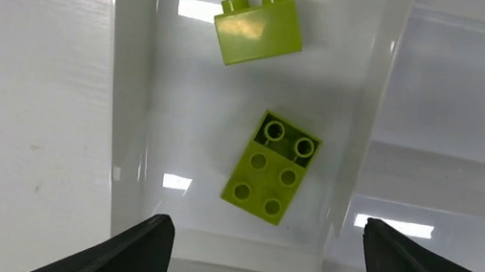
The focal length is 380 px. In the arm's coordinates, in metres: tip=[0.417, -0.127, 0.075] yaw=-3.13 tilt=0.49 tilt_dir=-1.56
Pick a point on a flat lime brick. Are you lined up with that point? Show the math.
Flat lime brick: pixel (271, 167)
Spot straight below the gripper: (267, 187)
Gap right in the image ≈ 0.003 m
Gap up in the image ≈ 0.010 m
Image right, in the arm's axes = (cos(yaw), sin(yaw)) = (cos(-3.13), sin(-3.13)) = (-1.000, -0.012)
Image up, in the arm's axes = (-sin(yaw), cos(yaw)) = (0.012, -1.000)
Move = gap right × image right + gap up × image up = 0.003 × (-1.000, -0.012) + 0.010 × (0.012, -1.000) = (-0.003, -0.010) m
Target = tip + move = (0.417, -0.127) + (-0.003, -0.010) = (0.414, -0.137) m
Length of the move = √((-0.003)² + (-0.010)²) = 0.010 m
Lined up (within 0.02 m)? 0.010 < 0.02, so yes
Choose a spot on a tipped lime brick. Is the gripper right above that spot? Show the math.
Tipped lime brick: pixel (258, 30)
Spot straight below the gripper: (267, 187)
Gap right in the image ≈ -0.002 m
Gap up in the image ≈ 0.072 m
Image right, in the arm's axes = (cos(yaw), sin(yaw)) = (cos(-3.13), sin(-3.13)) = (-1.000, -0.012)
Image up, in the arm's axes = (-sin(yaw), cos(yaw)) = (0.012, -1.000)
Move = gap right × image right + gap up × image up = -0.002 × (-1.000, -0.012) + 0.072 × (0.012, -1.000) = (0.003, -0.072) m
Target = tip + move = (0.417, -0.127) + (0.003, -0.072) = (0.420, -0.199) m
Length of the move = √(0.003² + (-0.072)²) = 0.072 m
Lined up (within 0.02 m)? 0.072 ≥ 0.02, so no
